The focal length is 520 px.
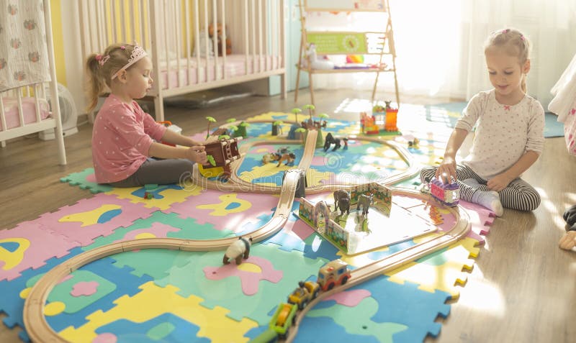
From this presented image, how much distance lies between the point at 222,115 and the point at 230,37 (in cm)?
100

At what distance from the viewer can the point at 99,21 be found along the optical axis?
3035mm

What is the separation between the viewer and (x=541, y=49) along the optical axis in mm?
3500

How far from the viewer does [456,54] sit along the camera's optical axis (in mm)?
3891

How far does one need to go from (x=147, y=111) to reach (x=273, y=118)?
2.70 feet

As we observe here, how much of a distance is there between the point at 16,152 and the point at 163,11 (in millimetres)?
1198

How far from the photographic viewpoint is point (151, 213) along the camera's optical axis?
5.76ft

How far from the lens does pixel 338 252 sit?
56.7 inches

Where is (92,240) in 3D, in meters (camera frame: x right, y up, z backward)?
(-0.58, -0.21, -1.55)

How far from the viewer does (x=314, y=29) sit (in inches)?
171

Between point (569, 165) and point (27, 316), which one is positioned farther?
point (569, 165)

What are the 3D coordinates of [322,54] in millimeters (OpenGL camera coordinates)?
(248, 852, -3770)

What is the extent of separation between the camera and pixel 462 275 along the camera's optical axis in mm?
1335

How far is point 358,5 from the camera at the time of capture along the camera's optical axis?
149 inches

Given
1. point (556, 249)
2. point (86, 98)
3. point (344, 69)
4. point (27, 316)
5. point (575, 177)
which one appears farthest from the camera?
point (344, 69)

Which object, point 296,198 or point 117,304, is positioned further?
point 296,198

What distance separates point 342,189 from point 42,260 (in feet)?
3.15

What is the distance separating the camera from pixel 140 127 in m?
2.00

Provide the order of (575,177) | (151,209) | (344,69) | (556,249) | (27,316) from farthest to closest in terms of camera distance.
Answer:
(344,69), (575,177), (151,209), (556,249), (27,316)

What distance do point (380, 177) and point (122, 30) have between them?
5.90 feet

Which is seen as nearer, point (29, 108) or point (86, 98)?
point (29, 108)

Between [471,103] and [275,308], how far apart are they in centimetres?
119

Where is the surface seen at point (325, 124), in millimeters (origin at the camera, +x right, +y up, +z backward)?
(191, 240, -2617)
